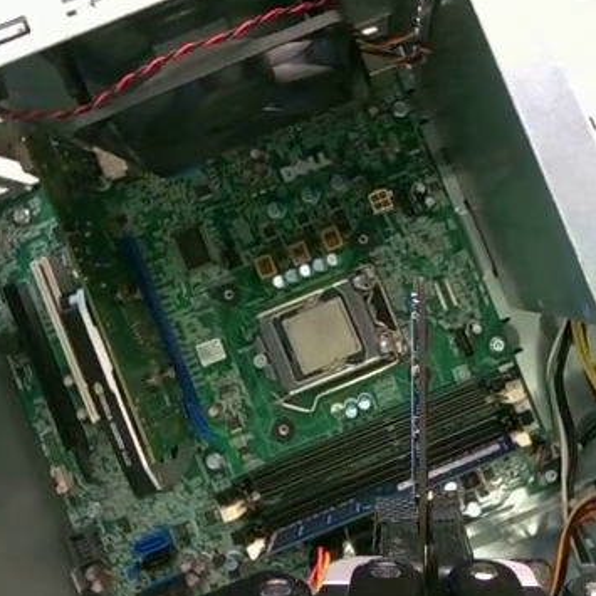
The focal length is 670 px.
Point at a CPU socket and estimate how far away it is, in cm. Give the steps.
Pixel: (333, 336)
Edges: (272, 368), (392, 312)
Span in the image = √((392 - 272)² + (368 - 312)²) = 132 px
Real span ≈ 6.7 cm
Distance = focal length · real span / span in the image = 670 · 6.7 / 132 = 34.0 cm
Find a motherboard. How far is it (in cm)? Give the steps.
Pixel: (202, 324)
Edges: (23, 400), (473, 252)
Span in the image = √((473 - 23)² + (400 - 252)²) = 474 px
Real span ≈ 24.4 cm
Distance = focal length · real span / span in the image = 670 · 24.4 / 474 = 34.5 cm
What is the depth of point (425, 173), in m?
0.35
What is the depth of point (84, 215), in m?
0.30
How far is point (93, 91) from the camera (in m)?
0.20
